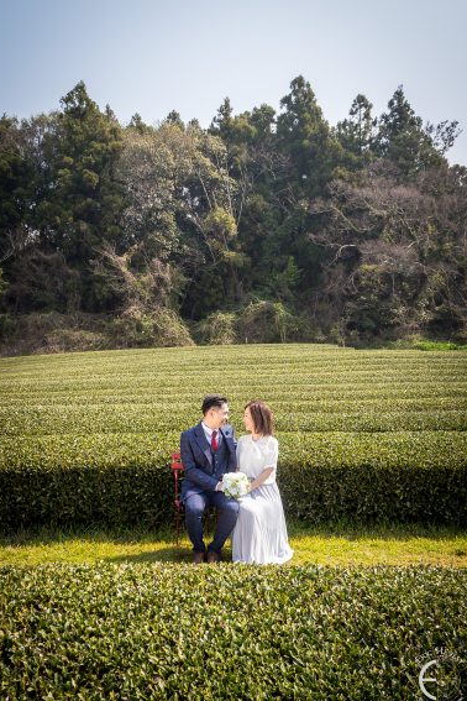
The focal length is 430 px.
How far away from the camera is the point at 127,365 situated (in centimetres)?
2128

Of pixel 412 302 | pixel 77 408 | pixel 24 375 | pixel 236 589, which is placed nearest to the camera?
pixel 236 589

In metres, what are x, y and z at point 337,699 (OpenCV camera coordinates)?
(0.54, 1.82, 2.25)

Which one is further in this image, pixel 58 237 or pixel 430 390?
pixel 58 237

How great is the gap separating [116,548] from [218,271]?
32864 mm

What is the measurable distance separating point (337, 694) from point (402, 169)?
41092mm

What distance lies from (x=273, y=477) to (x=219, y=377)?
11.1 metres

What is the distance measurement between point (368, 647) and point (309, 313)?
34.4 meters

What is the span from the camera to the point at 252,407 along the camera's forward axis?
205 inches

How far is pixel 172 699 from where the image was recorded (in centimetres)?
227

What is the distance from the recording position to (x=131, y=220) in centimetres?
3476

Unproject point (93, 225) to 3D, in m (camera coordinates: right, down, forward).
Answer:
(-11.40, -10.14, 34.73)

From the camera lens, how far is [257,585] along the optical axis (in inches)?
121

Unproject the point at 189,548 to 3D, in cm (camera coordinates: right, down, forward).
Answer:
(-58, 261, 567)

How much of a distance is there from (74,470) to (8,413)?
527 cm

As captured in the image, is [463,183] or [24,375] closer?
[24,375]

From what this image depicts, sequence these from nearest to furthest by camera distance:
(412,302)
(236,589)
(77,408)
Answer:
1. (236,589)
2. (77,408)
3. (412,302)

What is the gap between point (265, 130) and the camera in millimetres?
41215

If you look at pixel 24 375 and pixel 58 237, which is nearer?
pixel 24 375

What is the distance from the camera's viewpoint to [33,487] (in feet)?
20.0

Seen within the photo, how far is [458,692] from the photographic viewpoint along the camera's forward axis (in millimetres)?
2216

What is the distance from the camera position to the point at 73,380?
1673 cm

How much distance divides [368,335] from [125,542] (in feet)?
96.0
